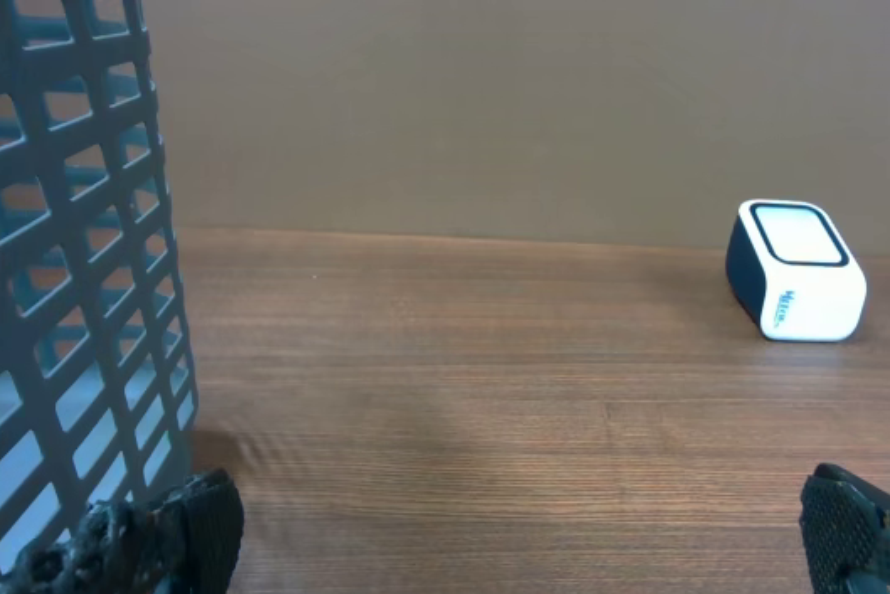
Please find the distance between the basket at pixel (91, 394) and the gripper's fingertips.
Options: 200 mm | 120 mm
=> 200 mm
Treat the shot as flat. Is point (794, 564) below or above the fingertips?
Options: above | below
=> below
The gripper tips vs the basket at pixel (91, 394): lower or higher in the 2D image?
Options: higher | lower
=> lower
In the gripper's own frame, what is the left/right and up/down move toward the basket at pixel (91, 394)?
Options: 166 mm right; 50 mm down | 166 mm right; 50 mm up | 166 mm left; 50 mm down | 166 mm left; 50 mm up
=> 166 mm left; 50 mm down
